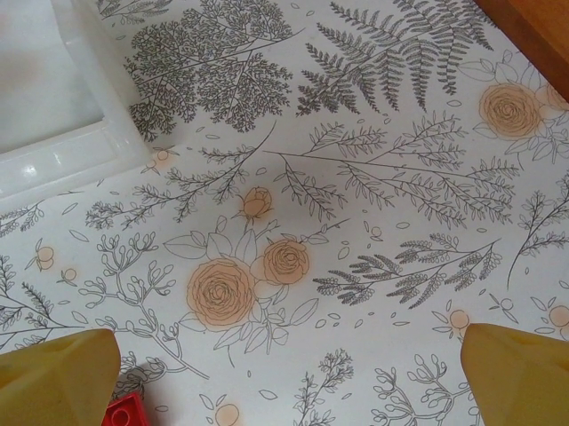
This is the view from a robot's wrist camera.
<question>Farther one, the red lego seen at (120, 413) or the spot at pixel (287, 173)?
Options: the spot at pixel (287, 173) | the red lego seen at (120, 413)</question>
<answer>the spot at pixel (287, 173)</answer>
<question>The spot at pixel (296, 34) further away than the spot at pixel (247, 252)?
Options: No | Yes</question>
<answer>Yes</answer>
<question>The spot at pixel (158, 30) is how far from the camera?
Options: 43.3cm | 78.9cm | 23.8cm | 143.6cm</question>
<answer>23.8cm</answer>
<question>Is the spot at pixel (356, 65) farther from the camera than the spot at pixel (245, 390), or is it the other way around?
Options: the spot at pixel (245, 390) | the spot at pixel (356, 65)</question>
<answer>the spot at pixel (356, 65)</answer>
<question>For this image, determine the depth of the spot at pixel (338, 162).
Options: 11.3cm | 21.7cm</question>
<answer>21.7cm</answer>
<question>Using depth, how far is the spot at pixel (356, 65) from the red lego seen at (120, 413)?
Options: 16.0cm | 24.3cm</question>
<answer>24.3cm</answer>
